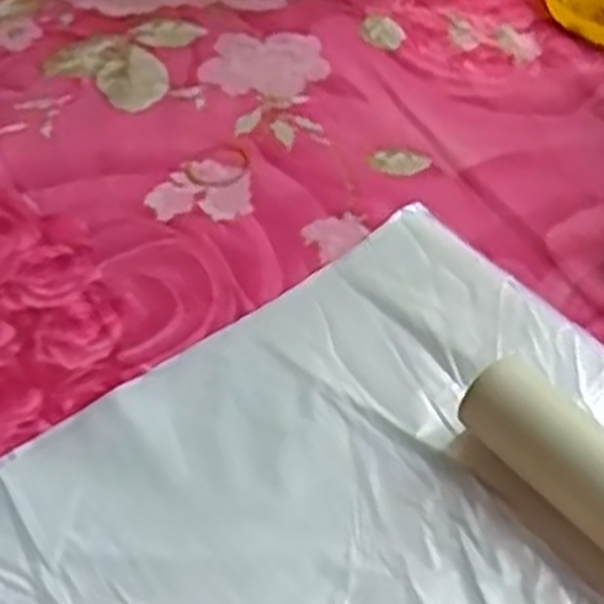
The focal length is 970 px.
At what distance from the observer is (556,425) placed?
412 millimetres

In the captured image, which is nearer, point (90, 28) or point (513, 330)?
point (513, 330)

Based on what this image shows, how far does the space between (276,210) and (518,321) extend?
155 millimetres

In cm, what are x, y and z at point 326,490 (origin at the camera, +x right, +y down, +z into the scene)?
(1.1, 8.4, 43.0)

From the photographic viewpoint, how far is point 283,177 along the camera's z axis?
0.576 metres

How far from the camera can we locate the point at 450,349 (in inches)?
18.75

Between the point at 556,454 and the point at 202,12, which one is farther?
the point at 202,12

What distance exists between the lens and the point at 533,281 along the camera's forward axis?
51.3 centimetres

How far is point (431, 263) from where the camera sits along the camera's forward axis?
1.674 feet

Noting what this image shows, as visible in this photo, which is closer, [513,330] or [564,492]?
[564,492]

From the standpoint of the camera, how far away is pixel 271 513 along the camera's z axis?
42.5 centimetres

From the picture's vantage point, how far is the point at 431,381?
0.464 metres

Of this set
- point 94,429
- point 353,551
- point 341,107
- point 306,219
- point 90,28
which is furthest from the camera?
point 90,28

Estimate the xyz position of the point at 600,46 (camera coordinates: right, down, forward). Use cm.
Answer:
(19.9, -17.0, 65.0)

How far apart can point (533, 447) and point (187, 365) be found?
17.3cm

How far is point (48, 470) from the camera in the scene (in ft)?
1.452

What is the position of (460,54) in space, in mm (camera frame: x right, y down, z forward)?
(106, -165, 653)

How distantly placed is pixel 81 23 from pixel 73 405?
339mm

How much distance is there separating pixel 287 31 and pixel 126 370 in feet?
0.984

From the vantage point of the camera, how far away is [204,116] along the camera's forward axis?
2.016ft

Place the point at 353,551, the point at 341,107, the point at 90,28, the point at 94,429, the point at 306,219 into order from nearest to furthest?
1. the point at 353,551
2. the point at 94,429
3. the point at 306,219
4. the point at 341,107
5. the point at 90,28

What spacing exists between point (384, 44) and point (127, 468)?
360 mm

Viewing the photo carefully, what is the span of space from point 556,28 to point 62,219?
1.169ft
